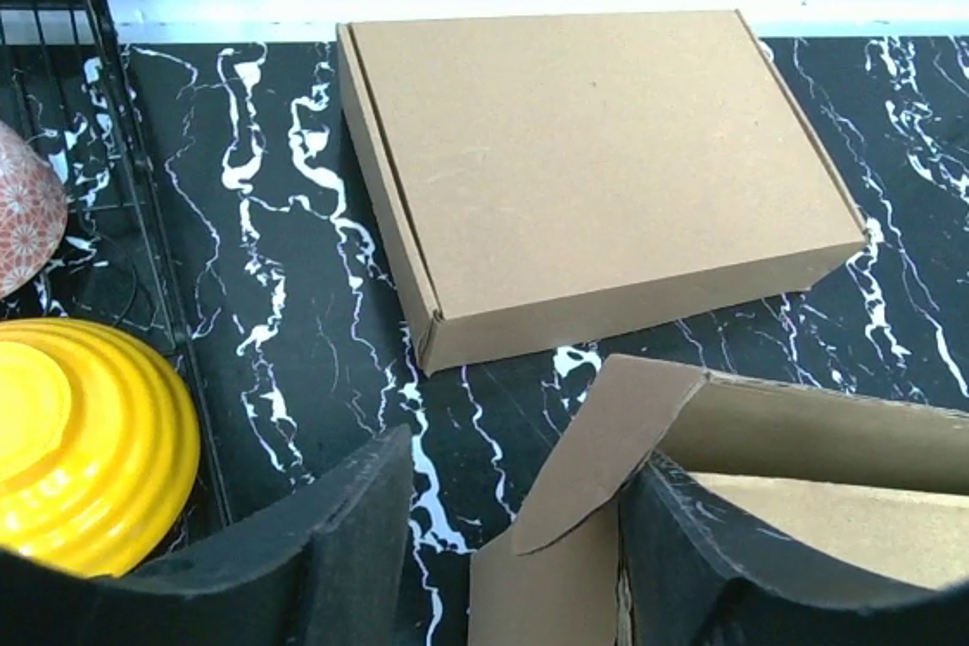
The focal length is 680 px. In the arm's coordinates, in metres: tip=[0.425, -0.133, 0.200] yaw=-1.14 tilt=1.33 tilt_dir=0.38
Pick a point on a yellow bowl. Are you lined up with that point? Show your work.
Yellow bowl: at (83, 418)
Where the gripper would land if lowered straight down: (427, 579)
Error right in the picture: about -0.136 m
Error up in the picture: about 0.039 m
Picture right, in the arm's axes = (cos(yaw), sin(yaw)) = (cos(-1.14), sin(-1.14)) = (0.418, -0.909)
Picture up, in the arm's axes = (-sin(yaw), cos(yaw)) = (0.909, 0.418)
Move = error right * picture right + error up * picture up = -0.136 * (0.418, -0.909) + 0.039 * (0.909, 0.418) = (-0.021, 0.140) m
Target = tip + move = (0.425, -0.133) + (-0.021, 0.140) = (0.404, 0.007) m
Length of the move = sqrt((-0.021)^2 + 0.140^2) = 0.142 m
Lined up (within 0.02 m)? 0.142 >= 0.02, so no
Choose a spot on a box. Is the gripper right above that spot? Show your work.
Box: at (582, 178)
Where the gripper would land if lowered straight down: (427, 579)
Error right in the picture: about 0.058 m
Error up in the picture: about 0.193 m
Picture right, in the arm's axes = (cos(yaw), sin(yaw)) = (cos(-1.14), sin(-1.14)) = (0.418, -0.909)
Picture up, in the arm's axes = (-sin(yaw), cos(yaw)) = (0.909, 0.418)
Move = error right * picture right + error up * picture up = 0.058 * (0.418, -0.909) + 0.193 * (0.909, 0.418) = (0.200, 0.028) m
Target = tip + move = (0.425, -0.133) + (0.200, 0.028) = (0.625, -0.105) m
Length of the move = sqrt(0.200^2 + 0.028^2) = 0.202 m
Lined up (within 0.02 m)? 0.202 >= 0.02, so no
